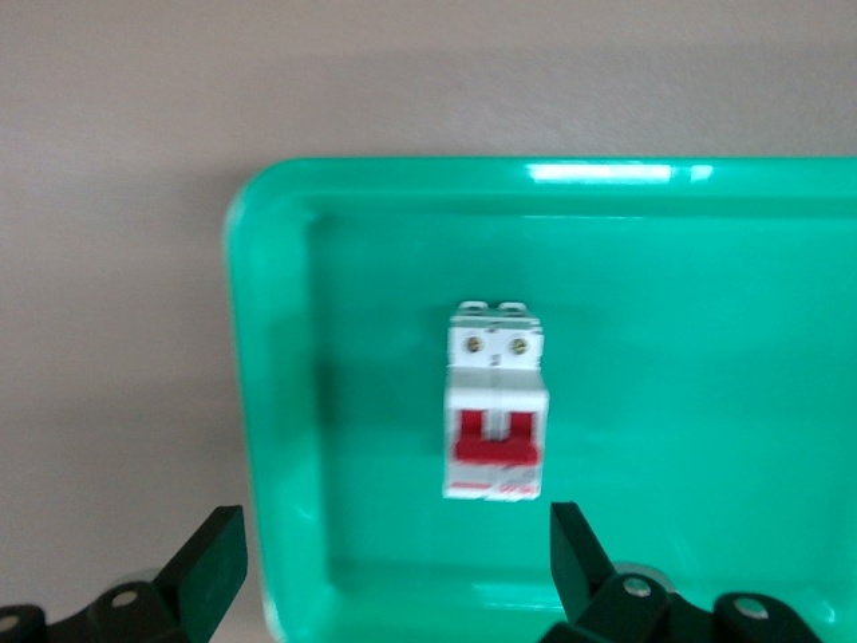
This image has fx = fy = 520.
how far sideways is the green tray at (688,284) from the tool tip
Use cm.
right by 13.0 cm
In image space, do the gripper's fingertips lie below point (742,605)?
no
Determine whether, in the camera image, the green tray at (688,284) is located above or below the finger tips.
above
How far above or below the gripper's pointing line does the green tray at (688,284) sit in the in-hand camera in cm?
up by 6.9 cm
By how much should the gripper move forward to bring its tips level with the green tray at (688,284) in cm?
8.0 cm
